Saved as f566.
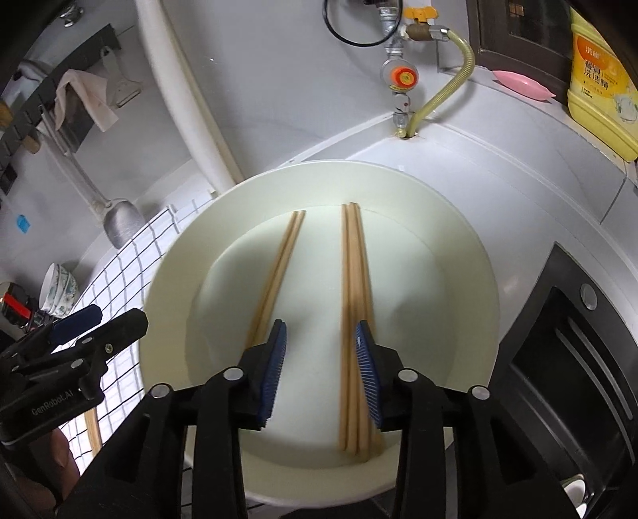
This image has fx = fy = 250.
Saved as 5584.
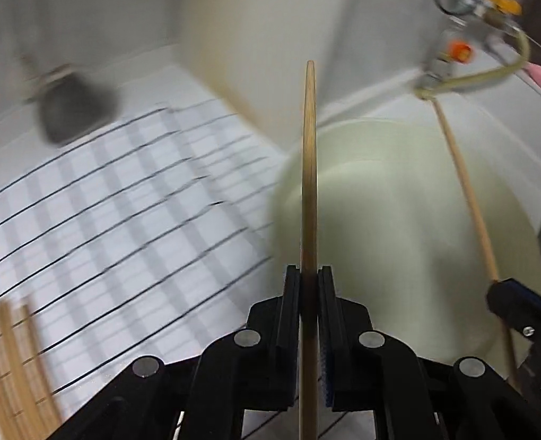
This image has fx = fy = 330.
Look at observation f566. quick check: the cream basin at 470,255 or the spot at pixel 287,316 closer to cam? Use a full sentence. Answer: Between the spot at pixel 287,316 and the cream basin at 470,255, the nearer to the camera turns out to be the cream basin at 470,255.
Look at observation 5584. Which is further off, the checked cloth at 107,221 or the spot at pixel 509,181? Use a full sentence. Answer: Between the checked cloth at 107,221 and the spot at pixel 509,181, the one lying at greater depth is the spot at pixel 509,181.
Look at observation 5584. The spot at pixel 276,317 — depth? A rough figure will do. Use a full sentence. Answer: The spot at pixel 276,317 appears at a camera distance of 0.09 m.
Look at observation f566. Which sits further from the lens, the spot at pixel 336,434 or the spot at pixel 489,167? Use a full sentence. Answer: Of the spot at pixel 489,167 and the spot at pixel 336,434, the more remote from the camera is the spot at pixel 489,167.
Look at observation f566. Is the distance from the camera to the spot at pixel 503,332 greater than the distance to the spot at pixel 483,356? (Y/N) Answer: Y
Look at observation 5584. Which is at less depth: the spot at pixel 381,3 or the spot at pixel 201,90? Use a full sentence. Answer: The spot at pixel 381,3 and the spot at pixel 201,90 differ in depth, and the closer of them is the spot at pixel 381,3.
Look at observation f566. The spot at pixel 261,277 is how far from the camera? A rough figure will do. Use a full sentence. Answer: The spot at pixel 261,277 is at a depth of 0.24 m.
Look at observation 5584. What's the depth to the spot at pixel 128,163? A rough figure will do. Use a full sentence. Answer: Seen from the camera, the spot at pixel 128,163 lies at a depth of 0.35 m.
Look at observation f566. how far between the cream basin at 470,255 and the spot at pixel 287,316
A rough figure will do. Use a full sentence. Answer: The segment joining the cream basin at 470,255 and the spot at pixel 287,316 has a length of 0.16 m.
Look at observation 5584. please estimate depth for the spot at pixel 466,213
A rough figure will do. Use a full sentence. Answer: The distance between the lens and the spot at pixel 466,213 is 0.34 m.
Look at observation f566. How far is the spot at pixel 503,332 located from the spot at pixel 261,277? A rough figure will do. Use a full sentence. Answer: The segment joining the spot at pixel 503,332 and the spot at pixel 261,277 has a length of 0.25 m.
